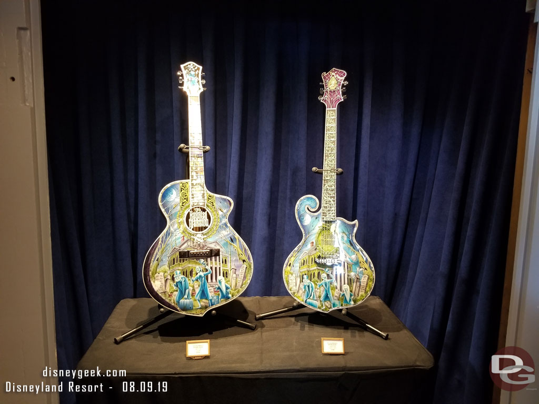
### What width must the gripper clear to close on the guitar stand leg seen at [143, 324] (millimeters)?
23

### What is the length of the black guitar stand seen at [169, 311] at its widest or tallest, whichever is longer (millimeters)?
684

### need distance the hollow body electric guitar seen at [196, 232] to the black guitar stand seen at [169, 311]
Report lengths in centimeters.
38.6

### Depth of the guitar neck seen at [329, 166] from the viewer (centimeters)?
212.2

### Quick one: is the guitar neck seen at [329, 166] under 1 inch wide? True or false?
false

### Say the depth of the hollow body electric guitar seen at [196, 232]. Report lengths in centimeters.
207.7

